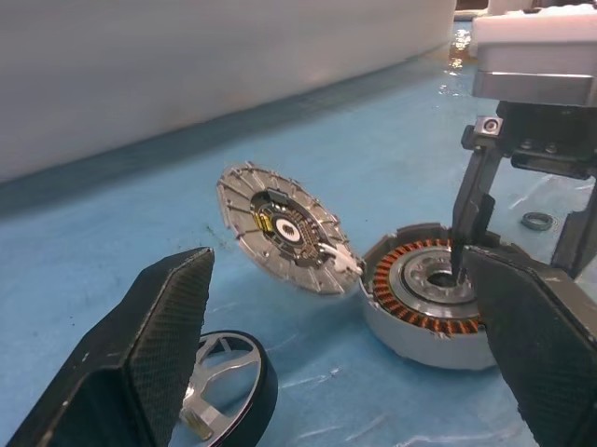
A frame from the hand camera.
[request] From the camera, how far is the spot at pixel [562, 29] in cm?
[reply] 12 centimetres.
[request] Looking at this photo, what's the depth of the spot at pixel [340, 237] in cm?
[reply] The depth is 23 centimetres.
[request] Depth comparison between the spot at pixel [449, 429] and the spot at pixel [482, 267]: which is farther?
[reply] The spot at pixel [449, 429] is farther.
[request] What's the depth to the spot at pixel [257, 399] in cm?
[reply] About 17 centimetres from the camera.
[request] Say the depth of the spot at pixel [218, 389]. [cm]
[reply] 20 centimetres, roughly.
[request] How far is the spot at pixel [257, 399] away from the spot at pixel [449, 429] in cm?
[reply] Roughly 9 centimetres.
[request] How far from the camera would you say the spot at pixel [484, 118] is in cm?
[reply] 17 centimetres.
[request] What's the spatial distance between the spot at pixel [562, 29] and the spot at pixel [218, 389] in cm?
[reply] Roughly 22 centimetres in a straight line.
